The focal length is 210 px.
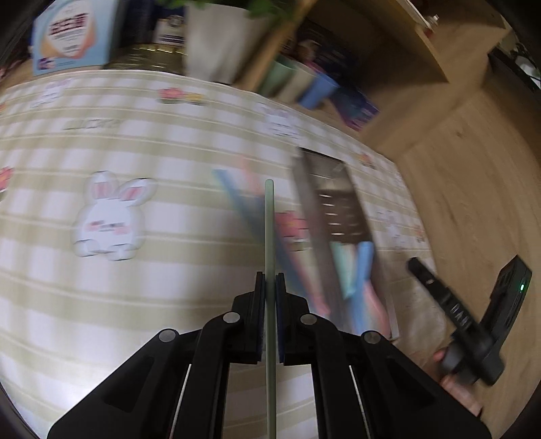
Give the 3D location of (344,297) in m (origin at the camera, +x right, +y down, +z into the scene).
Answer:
(0.076, 0.074, 0.191)

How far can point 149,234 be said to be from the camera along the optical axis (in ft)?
0.56

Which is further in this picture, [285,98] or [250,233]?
[285,98]

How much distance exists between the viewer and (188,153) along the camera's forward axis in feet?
0.75

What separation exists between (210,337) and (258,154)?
25.9 cm

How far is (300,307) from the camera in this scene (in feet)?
0.29

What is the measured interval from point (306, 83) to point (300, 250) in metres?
0.40

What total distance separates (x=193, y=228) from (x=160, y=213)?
0.04 meters

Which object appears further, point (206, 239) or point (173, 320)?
point (206, 239)

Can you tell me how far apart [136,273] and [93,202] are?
87 mm

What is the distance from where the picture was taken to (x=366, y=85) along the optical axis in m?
0.56

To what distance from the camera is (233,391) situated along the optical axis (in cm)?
14.0

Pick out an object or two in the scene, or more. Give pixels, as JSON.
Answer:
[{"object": "pale green chopstick", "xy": [269, 216]}]

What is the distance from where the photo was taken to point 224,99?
311 mm

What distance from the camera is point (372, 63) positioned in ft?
1.69

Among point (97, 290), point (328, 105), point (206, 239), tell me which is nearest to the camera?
point (97, 290)

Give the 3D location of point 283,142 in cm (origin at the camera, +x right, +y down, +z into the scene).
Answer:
(2.4, -13.7, 32.7)

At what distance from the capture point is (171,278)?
0.16m
